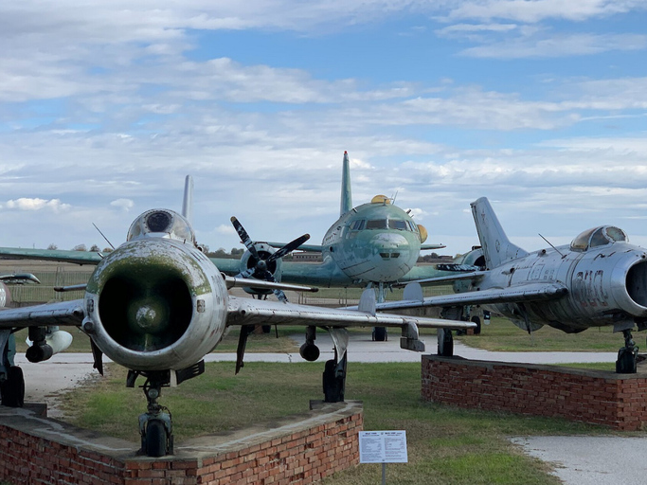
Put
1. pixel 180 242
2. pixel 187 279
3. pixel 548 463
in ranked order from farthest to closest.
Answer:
pixel 548 463 > pixel 180 242 > pixel 187 279

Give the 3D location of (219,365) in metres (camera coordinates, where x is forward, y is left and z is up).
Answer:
(21.07, 2.88, -3.39)

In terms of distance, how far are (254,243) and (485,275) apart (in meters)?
10.2

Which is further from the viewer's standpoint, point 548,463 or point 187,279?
point 548,463

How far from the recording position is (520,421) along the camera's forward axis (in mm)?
13437

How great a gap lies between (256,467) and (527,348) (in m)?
19.8

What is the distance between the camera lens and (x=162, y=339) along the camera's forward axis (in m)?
7.25

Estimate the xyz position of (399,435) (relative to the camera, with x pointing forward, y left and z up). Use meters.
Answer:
(8.25, -0.82, -2.08)

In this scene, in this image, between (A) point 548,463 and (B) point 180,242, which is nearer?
(B) point 180,242

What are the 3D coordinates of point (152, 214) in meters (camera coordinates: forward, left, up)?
(9.00, 2.02, 0.33)

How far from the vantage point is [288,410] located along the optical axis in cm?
1420

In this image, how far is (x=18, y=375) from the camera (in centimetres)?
1087

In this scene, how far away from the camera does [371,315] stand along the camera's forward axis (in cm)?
1107

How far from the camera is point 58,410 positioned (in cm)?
1421

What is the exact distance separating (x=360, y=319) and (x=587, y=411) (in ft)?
16.7

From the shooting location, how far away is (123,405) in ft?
47.7

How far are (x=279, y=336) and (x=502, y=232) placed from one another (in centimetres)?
1274

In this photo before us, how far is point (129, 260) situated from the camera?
704 centimetres

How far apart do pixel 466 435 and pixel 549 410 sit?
2505 millimetres

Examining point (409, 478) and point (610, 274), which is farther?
point (610, 274)

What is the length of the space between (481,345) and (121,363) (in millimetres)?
21909

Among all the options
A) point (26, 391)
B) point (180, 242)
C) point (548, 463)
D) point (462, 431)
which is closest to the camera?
point (180, 242)

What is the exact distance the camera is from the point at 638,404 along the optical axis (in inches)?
509
